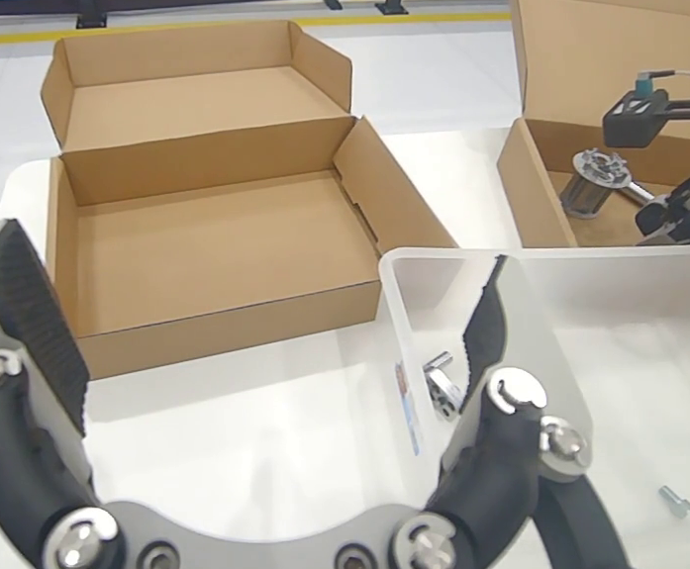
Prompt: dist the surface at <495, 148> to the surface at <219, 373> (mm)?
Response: The surface at <495, 148> and the surface at <219, 373> are 448mm apart.

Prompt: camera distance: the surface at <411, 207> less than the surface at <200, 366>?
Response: no

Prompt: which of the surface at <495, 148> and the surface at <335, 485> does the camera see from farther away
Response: Of the pair the surface at <495, 148> and the surface at <335, 485>, the one farther out is the surface at <495, 148>.

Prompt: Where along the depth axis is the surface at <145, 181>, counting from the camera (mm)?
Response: Along the camera's viewing axis, the surface at <145, 181> is 461mm out.

